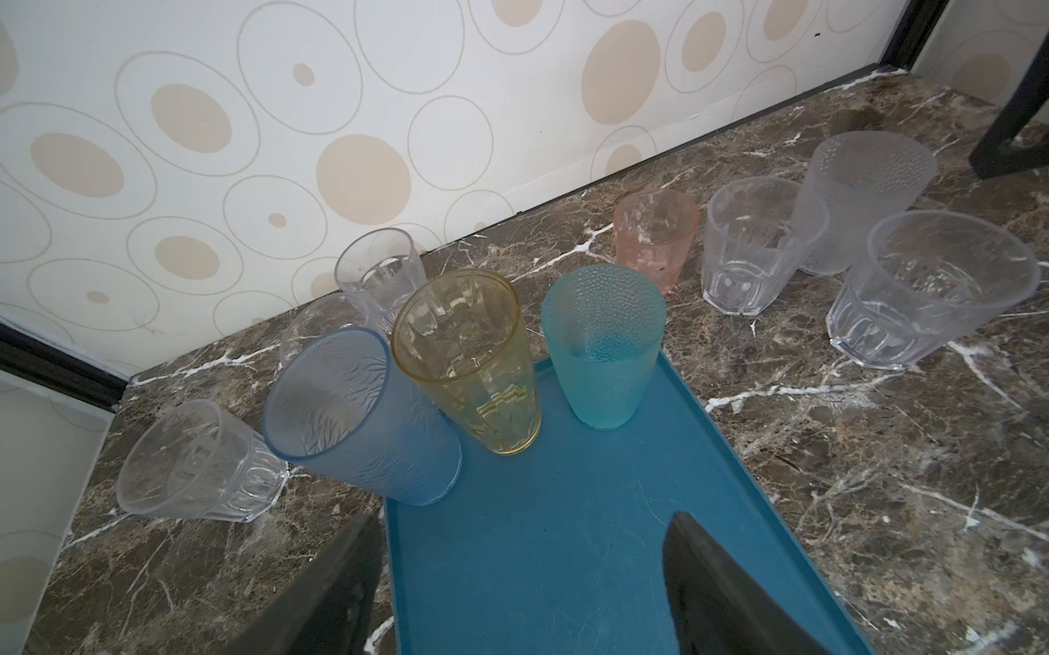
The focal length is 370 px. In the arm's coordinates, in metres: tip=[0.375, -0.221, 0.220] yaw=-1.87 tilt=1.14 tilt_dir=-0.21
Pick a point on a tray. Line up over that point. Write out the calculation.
Tray: pixel (526, 565)
Spot straight below the gripper: (576, 601)
Offset right in the picture ≈ -0.035 m
Offset up in the picture ≈ 0.021 m
Picture right, in the arm's axes = (cos(yaw), sin(yaw)) = (cos(-1.87), sin(-1.87)) = (-0.295, -0.956)
Picture up, in the arm's axes = (-sin(yaw), cos(yaw)) = (0.956, -0.295)
Move = offset right * picture right + offset up * picture up = -0.035 * (-0.295, -0.956) + 0.021 * (0.956, -0.295) = (0.030, 0.027) m
Goal = tip + move = (0.375, -0.221) + (0.030, 0.027) = (0.405, -0.194) m
Length of the move = sqrt(0.030^2 + 0.027^2) = 0.040 m
Lined up already (within 0.02 m)? 0.040 >= 0.02, so no
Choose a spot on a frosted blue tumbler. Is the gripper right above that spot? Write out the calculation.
Frosted blue tumbler: pixel (402, 446)
Spot straight below the gripper: (576, 601)
Offset right in the picture ≈ -0.095 m
Offset up in the picture ≈ 0.072 m
Picture right, in the arm's axes = (cos(yaw), sin(yaw)) = (cos(-1.87), sin(-1.87)) = (-0.295, -0.956)
Picture up, in the arm's axes = (-sin(yaw), cos(yaw)) = (0.956, -0.295)
Move = offset right * picture right + offset up * picture up = -0.095 * (-0.295, -0.956) + 0.072 * (0.956, -0.295) = (0.097, 0.070) m
Goal = tip + move = (0.375, -0.221) + (0.097, 0.070) = (0.472, -0.151) m
Length of the move = sqrt(0.097^2 + 0.070^2) = 0.120 m
Lined up (within 0.02 m)? 0.120 >= 0.02, so no
